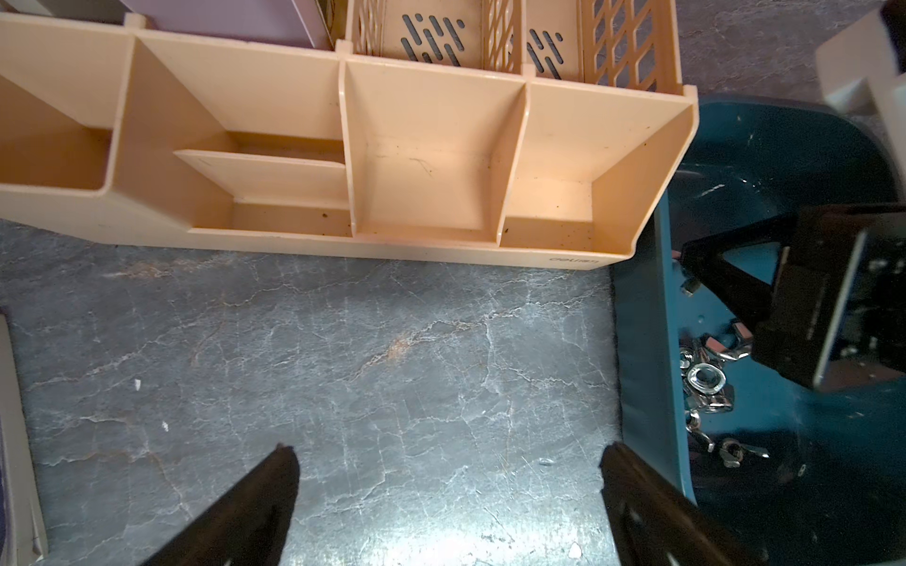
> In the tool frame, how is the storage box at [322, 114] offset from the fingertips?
6.7 cm left, 8.5 cm up and 12.4 cm forward
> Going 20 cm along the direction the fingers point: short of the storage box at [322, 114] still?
No
